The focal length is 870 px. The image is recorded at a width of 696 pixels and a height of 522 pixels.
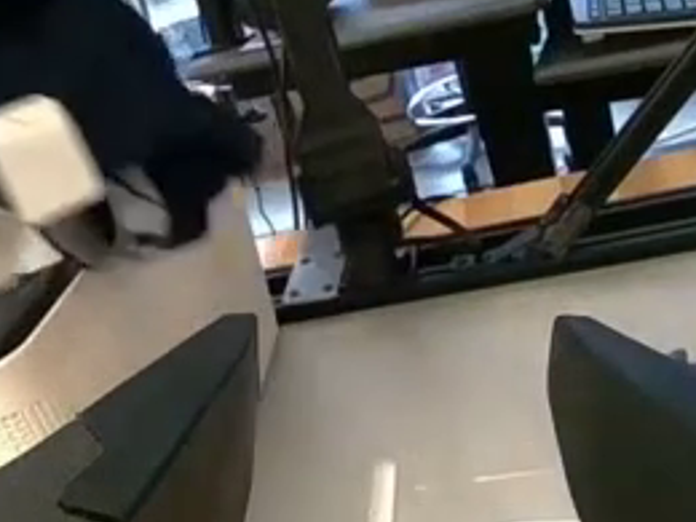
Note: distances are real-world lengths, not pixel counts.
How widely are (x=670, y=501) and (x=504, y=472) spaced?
1.616 ft

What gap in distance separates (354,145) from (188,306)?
7.81 inches

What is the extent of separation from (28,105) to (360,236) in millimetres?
406

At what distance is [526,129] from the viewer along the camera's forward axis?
3.210 feet

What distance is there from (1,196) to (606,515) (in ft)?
1.070

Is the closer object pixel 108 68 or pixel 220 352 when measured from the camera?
pixel 220 352

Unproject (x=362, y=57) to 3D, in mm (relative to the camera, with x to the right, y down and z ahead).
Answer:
(15, -223, 937)

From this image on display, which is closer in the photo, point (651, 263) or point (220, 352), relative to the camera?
point (220, 352)

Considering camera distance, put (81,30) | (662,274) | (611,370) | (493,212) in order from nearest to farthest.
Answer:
1. (611,370)
2. (81,30)
3. (662,274)
4. (493,212)

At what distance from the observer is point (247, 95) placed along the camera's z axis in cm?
101.1

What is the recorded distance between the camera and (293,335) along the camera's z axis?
756 millimetres

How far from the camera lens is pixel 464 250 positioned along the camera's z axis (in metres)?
0.778

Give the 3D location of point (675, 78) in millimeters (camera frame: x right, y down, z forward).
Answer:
(228, -128, 607)

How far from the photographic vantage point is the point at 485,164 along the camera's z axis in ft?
3.314

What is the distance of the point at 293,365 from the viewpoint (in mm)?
715

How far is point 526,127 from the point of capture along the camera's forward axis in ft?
3.204

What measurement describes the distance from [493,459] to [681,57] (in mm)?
304

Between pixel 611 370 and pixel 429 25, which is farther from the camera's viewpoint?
pixel 429 25

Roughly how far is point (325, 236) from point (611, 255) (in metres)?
0.263

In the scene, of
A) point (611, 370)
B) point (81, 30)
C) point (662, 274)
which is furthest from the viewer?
point (662, 274)

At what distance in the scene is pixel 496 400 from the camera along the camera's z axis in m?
0.613

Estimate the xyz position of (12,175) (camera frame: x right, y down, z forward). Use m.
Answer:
(-0.141, -0.036, 0.355)

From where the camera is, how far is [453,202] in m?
0.876
